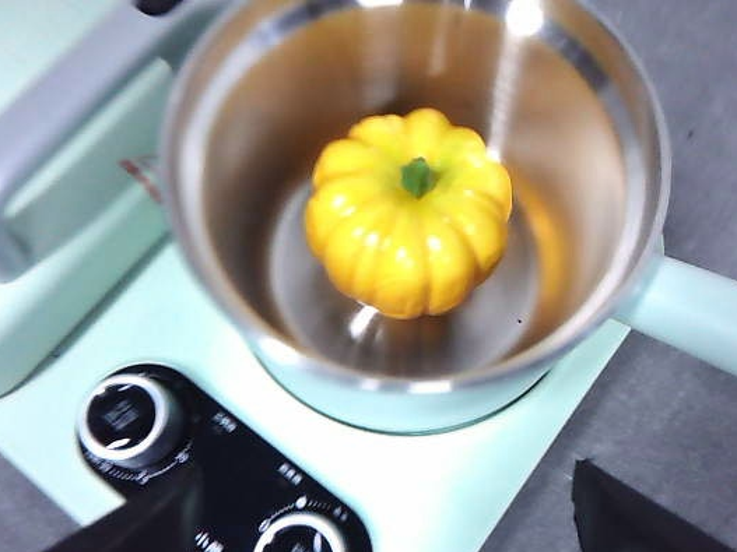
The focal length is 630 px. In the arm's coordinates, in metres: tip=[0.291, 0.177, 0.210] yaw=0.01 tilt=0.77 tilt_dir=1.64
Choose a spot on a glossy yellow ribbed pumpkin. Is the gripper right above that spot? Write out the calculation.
Glossy yellow ribbed pumpkin: pixel (409, 208)
Where the gripper would land: (402, 540)
Gap right in the picture ≈ 0.004 m
Gap up in the picture ≈ 0.108 m
Picture right, in the arm's axes = (cos(yaw), sin(yaw)) = (cos(0.01), sin(0.01)) = (1.000, 0.010)
Picture up, in the arm's axes = (-sin(yaw), cos(yaw)) = (-0.010, 1.000)
Move = gap right · picture right + gap up · picture up = 0.004 · (1.000, 0.010) + 0.108 · (-0.010, 1.000) = (0.003, 0.108) m
Target = tip + move = (0.291, 0.177) + (0.003, 0.108) = (0.294, 0.285) m
Distance to move = √(0.003² + 0.108²) = 0.108 m
Lined up (within 0.02 m)? 0.108 ≥ 0.02, so no
